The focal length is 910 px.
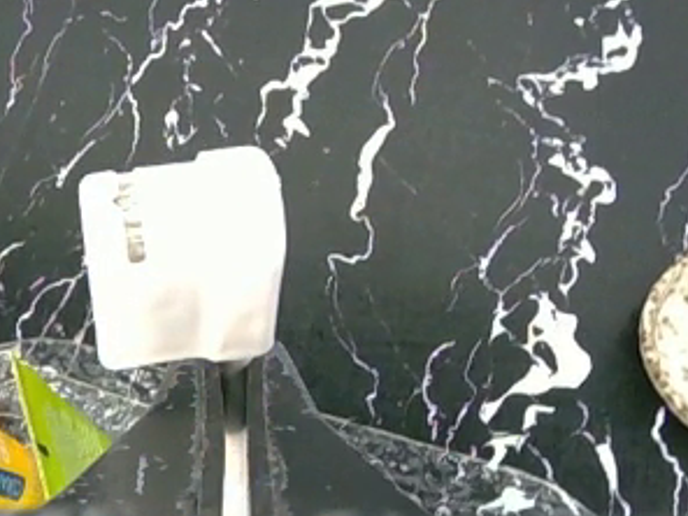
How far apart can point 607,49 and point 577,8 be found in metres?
0.026

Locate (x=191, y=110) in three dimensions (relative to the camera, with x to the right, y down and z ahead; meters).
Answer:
(-0.071, -0.068, 0.416)

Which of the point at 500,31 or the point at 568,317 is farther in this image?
the point at 500,31

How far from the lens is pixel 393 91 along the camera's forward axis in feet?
1.376

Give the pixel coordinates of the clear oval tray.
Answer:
(475, 484)

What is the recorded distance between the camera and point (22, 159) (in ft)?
1.337

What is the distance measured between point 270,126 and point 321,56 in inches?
1.73

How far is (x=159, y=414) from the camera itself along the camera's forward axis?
108 millimetres

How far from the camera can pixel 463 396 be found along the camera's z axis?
0.365 meters

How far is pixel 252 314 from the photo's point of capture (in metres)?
0.103

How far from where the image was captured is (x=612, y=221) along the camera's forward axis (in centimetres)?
39.4

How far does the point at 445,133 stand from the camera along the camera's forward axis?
1.348 ft

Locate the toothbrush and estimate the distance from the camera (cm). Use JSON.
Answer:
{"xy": [180, 256], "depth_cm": 9.5}

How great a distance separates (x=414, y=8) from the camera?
1.435 feet

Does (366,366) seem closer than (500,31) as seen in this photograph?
Yes

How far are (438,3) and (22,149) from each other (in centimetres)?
20.8

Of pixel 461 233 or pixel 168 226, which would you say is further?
pixel 461 233

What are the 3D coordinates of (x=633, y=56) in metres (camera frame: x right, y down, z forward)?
(0.130, -0.091, 0.426)
